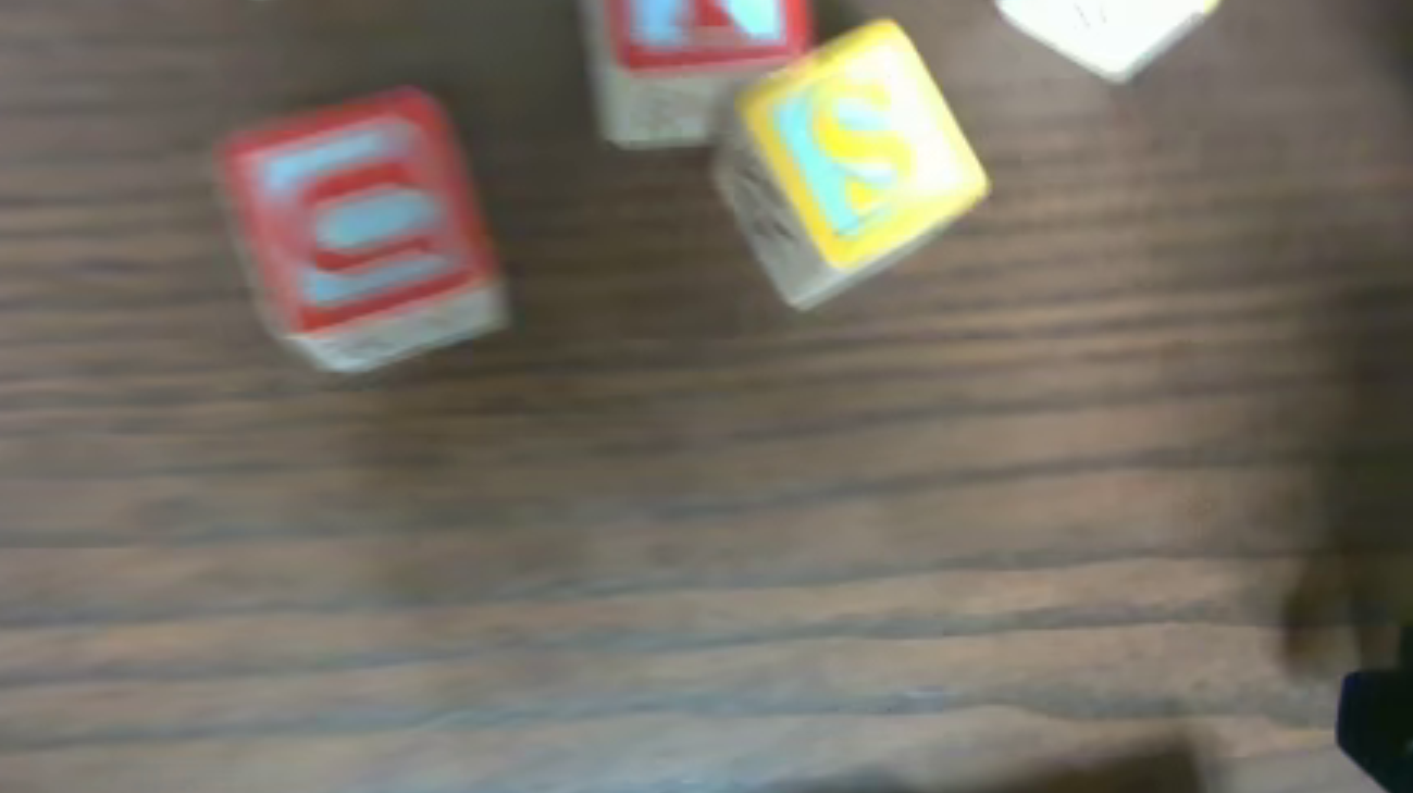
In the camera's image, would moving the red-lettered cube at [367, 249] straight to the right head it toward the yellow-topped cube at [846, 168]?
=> yes
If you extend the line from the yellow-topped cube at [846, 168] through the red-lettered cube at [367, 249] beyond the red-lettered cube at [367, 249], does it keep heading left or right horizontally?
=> left
